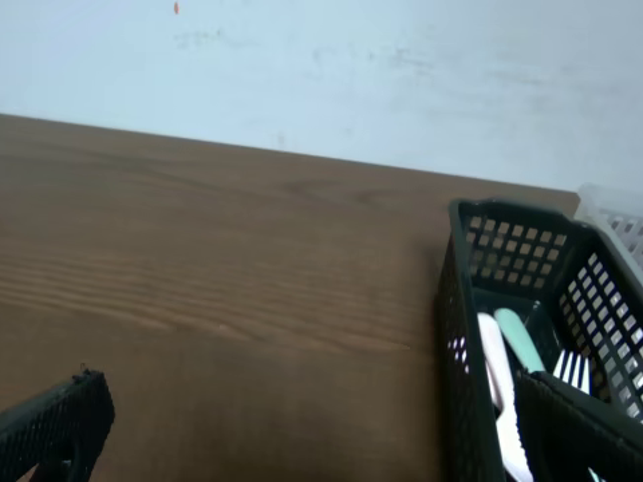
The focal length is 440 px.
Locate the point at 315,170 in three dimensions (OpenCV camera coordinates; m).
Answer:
(-0.009, -0.092, 0.572)

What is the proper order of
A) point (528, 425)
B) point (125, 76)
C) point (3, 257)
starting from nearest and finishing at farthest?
point (528, 425)
point (3, 257)
point (125, 76)

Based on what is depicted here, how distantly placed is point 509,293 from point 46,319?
0.386m

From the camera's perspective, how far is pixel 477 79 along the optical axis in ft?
1.820

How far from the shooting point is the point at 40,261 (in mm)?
361

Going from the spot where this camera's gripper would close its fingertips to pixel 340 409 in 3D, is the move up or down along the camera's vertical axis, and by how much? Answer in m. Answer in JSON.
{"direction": "down", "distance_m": 0.078}

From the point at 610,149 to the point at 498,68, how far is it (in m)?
0.205

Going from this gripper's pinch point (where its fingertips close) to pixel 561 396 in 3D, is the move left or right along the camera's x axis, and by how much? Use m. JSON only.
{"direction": "right", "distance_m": 0.048}

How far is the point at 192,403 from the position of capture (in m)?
0.277

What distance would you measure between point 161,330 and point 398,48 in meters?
0.428

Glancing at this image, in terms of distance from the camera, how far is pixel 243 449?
25.7 cm

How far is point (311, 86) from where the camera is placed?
563mm

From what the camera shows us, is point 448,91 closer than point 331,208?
No

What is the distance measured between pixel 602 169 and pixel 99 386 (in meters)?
0.706

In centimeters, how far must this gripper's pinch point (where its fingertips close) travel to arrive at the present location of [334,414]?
20.7

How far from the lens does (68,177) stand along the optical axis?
1.565 ft

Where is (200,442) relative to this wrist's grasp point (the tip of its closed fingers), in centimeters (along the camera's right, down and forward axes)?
(-6.9, 8.7, 16.2)

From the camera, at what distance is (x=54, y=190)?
45.1cm

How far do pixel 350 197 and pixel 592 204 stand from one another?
0.248m

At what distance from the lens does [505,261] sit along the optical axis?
388 millimetres

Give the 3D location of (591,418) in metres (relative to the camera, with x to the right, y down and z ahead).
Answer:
(0.045, 0.029, 0.073)

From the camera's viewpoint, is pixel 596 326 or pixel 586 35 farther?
pixel 586 35

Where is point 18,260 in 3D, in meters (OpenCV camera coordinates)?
(-0.258, 0.017, 0.359)

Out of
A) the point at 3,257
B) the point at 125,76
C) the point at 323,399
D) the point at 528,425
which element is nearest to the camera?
the point at 528,425

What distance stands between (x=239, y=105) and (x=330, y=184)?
168 millimetres

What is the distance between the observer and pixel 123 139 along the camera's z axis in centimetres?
57.1

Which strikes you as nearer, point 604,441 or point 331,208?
point 604,441
